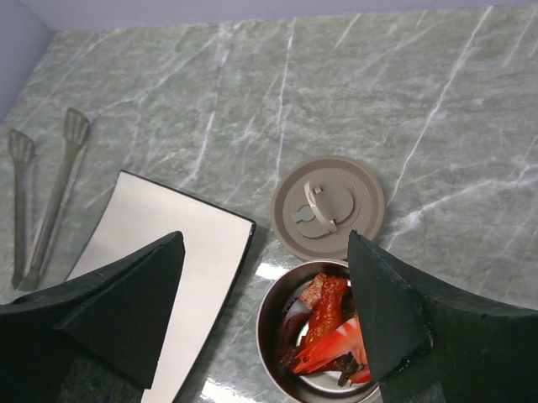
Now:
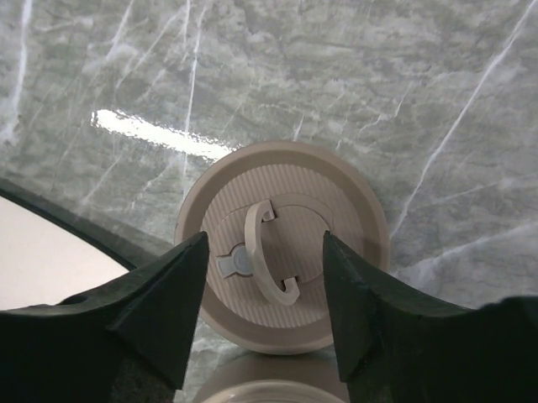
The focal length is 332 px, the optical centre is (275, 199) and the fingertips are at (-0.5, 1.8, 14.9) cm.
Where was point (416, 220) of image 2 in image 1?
[403, 191]
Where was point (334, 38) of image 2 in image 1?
[349, 114]
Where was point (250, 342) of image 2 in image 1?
[308, 257]
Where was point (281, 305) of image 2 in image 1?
[326, 234]
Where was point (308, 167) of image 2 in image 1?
[338, 167]
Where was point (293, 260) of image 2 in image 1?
[332, 211]
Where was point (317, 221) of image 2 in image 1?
[344, 191]
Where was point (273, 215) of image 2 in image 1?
[320, 190]
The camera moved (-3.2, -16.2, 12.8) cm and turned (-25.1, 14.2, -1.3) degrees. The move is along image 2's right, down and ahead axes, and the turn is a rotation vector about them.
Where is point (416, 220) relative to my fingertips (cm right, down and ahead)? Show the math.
Match in image 1: (403, 191)
Lens distortion: small
Corrected for the turn = (403, 191) rotated by (25.1, -14.2, 1.3) degrees = (324, 41)
Shift in y = 41 - 220 = -179 px
Pixels from centre = 41 - 199 = -158 px
Depth = (focal length * move down - pixels from centre * move ahead) / shift = (332 * (-16.2) - (-158) * 12.8) / (-179) = (-5378.4 - (-2022.4)) / (-179) = -3356 / (-179) = 18.7 cm
Right of the camera = (x - centre x) * depth / focal length = (416 - 275) * 18.7 / 332 = 7.9 cm
Down from the camera = (y - centre y) * depth / focal length = (220 - 199) * 18.7 / 332 = 1.2 cm
Offset = (right, down, depth) - fingertips = (7.9, 1.2, 18.7) - (-0.5, 1.8, 14.9) = (8.4, -0.6, 3.8) cm
Between the fingers? no
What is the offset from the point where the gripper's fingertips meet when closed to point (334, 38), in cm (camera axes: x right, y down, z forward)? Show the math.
Match in image 1: (349, 114)
Lens distortion: small
Corrected for the turn = (349, 114) rotated by (25.1, -14.2, 1.3) degrees = (276, -68)
Shift in y = -68 - 38 = -106 px
Pixels from centre = -68 - 199 = -267 px
Depth = (focal length * move down - pixels from centre * move ahead) / shift = (332 * (-16.2) - (-267) * 12.8) / (-106) = (-5378.4 - (-3417.6)) / (-106) = -1960.8 / (-106) = 18.5 cm
Right of the camera = (x - centre x) * depth / focal length = (334 - 275) * 18.5 / 332 = 3.3 cm
Down from the camera = (y - centre y) * depth / focal length = (38 - 199) * 18.5 / 332 = -9.0 cm
Offset = (right, down, depth) - fingertips = (3.3, -9.0, 18.5) - (-0.5, 1.8, 14.9) = (3.8, -10.8, 3.6) cm
Between the fingers? no
